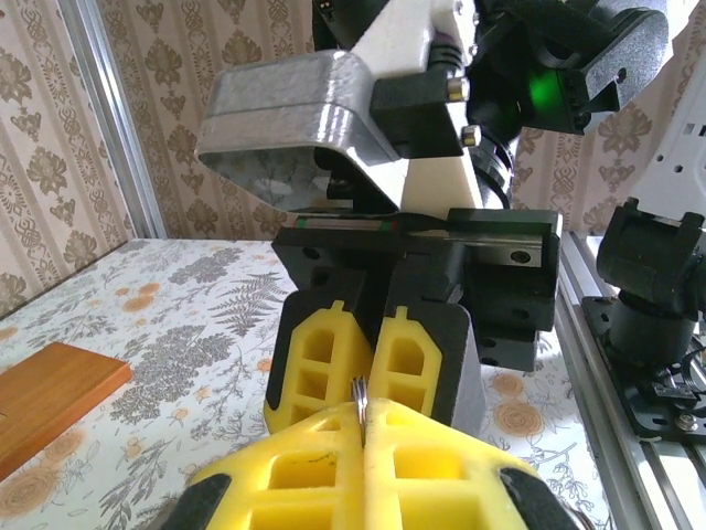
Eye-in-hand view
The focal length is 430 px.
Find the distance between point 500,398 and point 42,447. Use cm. Approximately 40.6 cm.
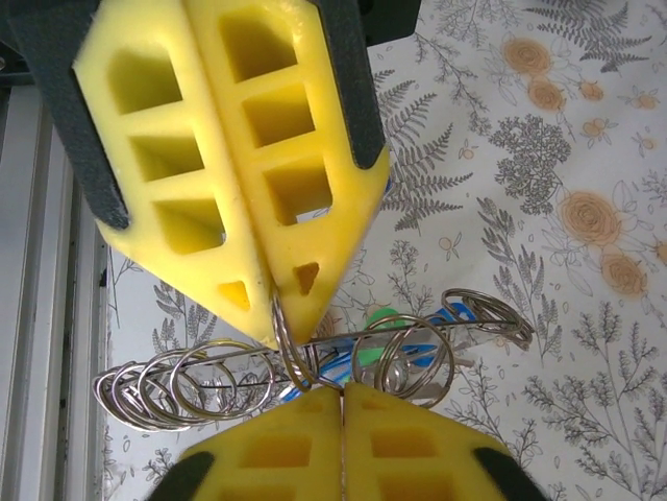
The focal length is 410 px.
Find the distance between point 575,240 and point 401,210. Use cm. Approximately 11.6 cm.
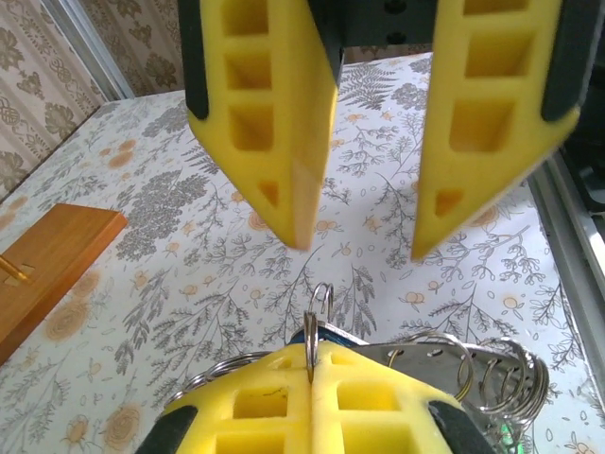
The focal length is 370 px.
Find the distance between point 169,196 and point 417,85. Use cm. Approximately 36.4 cm.
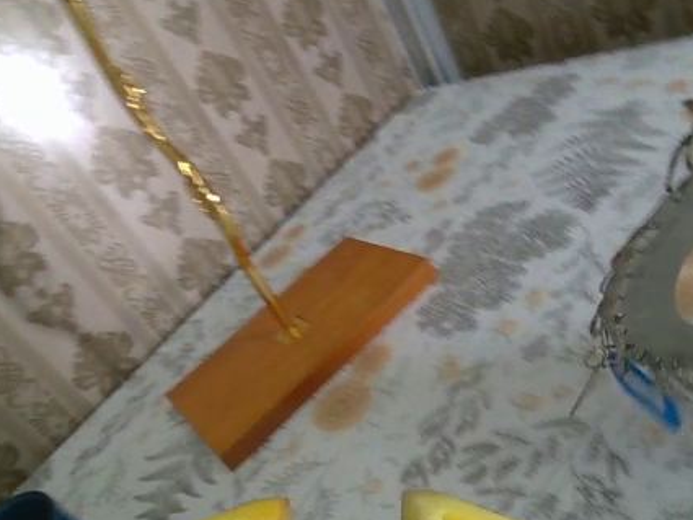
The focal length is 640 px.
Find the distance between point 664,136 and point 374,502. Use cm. Approximately 36.1 cm.
